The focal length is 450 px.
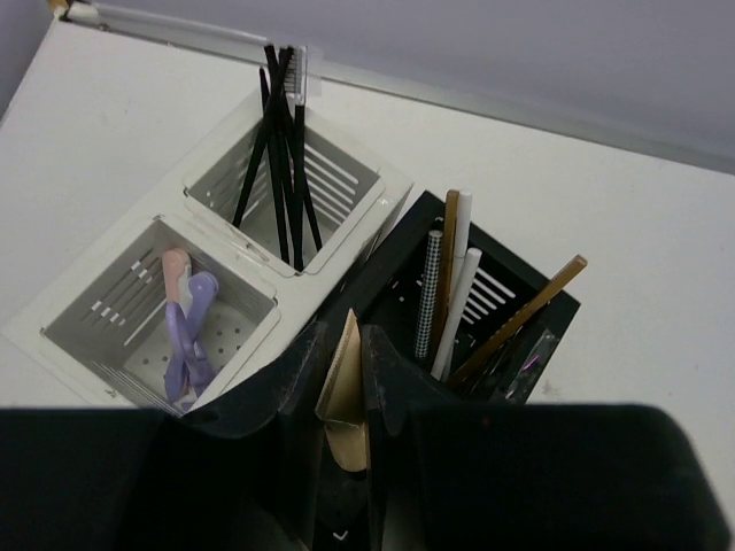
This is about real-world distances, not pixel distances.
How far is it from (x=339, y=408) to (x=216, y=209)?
0.18 metres

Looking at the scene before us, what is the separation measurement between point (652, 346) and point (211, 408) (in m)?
0.41

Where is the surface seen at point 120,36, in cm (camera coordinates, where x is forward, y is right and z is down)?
(41.3, -22.7, -23.0)

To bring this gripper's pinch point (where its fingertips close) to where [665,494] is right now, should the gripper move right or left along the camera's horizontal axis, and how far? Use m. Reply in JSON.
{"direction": "right", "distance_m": 0.026}

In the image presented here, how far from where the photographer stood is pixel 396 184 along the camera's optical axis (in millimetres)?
251

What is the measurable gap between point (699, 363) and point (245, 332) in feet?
1.26

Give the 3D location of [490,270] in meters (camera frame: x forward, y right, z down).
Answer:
(0.254, 0.072, -0.007)

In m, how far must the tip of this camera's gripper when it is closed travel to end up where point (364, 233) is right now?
0.10

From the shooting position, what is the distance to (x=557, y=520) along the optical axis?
0.094ft

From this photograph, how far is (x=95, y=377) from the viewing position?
19.5cm

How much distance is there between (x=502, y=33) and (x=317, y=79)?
0.17m

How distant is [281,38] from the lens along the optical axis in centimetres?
44.1

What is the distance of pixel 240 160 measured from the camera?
25.8 cm

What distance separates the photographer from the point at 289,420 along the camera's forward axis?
0.08 meters

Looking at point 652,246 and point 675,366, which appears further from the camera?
point 652,246

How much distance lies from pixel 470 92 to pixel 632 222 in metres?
0.20

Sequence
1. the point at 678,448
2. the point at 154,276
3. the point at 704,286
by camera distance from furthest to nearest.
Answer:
the point at 704,286
the point at 154,276
the point at 678,448

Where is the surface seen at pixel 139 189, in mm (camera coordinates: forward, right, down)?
(365, -183, -76)

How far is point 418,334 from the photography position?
27.9cm

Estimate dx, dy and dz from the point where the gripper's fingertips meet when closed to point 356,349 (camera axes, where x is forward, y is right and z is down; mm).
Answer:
(-21, 4, 2)

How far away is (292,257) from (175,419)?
0.27m

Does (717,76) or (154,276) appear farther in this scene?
(717,76)

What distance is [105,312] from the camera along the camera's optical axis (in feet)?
0.77

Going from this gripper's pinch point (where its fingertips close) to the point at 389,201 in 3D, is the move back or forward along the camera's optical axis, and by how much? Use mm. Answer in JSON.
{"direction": "forward", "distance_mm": 97}

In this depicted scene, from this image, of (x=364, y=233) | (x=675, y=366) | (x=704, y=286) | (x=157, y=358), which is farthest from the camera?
(x=704, y=286)

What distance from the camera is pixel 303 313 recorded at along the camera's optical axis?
0.22 meters

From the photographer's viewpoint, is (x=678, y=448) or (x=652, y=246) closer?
(x=678, y=448)
